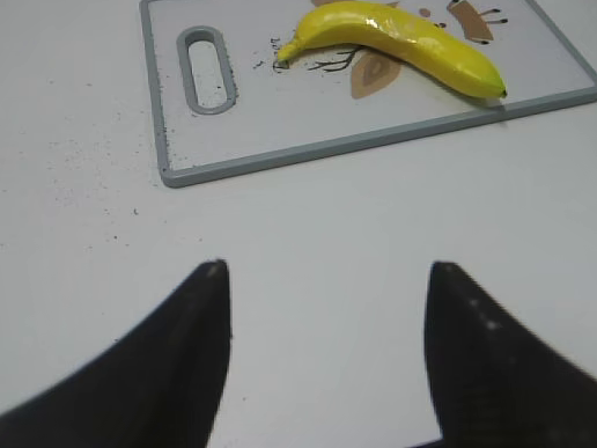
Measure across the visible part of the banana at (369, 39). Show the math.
Real size ≈ 15.6 cm
Opposite edges: (298, 27), (491, 62)
Size in pixels = sqrt((491 - 298)^2 + (62 - 27)^2) = 196 px
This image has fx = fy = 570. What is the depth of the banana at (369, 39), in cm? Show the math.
Distance = focal length * real size / size in pixels = 570 * 15.6 / 196 = 45.4 cm
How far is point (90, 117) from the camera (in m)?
0.440
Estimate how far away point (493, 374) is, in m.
0.080
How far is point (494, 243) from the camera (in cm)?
36.8
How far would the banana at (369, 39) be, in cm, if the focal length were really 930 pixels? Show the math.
Distance = focal length * real size / size in pixels = 930 * 15.6 / 196 = 74.0 cm
